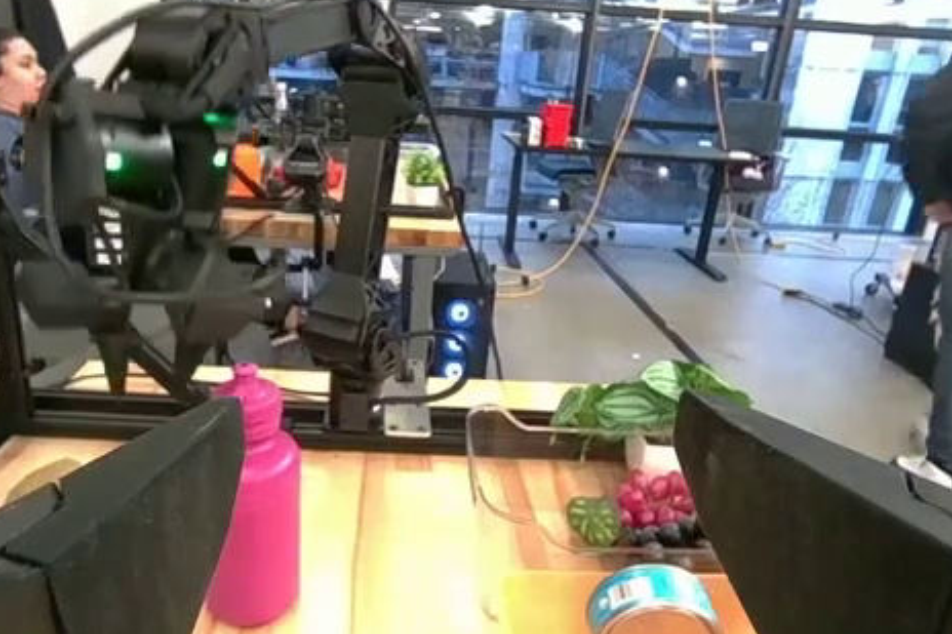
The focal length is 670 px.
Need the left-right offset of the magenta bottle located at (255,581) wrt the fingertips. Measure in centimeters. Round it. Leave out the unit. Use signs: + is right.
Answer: -12
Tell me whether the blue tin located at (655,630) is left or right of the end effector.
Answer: right
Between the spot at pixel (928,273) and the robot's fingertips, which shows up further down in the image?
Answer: the robot's fingertips
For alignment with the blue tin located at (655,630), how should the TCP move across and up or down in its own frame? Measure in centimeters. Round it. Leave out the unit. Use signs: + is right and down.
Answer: (15, 29)
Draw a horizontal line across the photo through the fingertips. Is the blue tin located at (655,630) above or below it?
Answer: below
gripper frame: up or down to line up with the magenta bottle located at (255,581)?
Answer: down
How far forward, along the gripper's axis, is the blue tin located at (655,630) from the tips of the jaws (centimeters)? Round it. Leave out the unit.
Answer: 23
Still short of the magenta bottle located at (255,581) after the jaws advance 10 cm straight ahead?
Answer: yes
